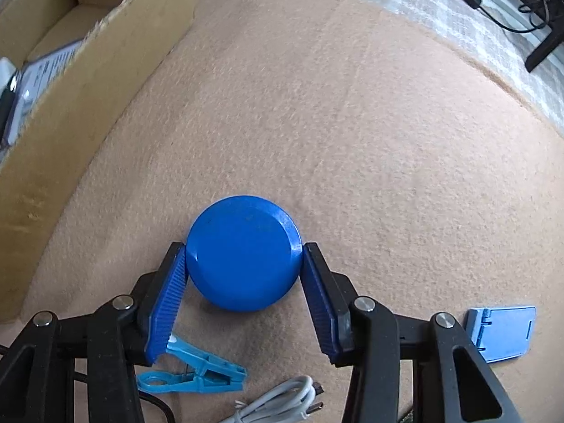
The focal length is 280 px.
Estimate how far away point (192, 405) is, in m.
0.11
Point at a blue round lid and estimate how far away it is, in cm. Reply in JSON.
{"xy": [242, 245], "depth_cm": 11.3}
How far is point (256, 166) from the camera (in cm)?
14.8
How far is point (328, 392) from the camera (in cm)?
10.6
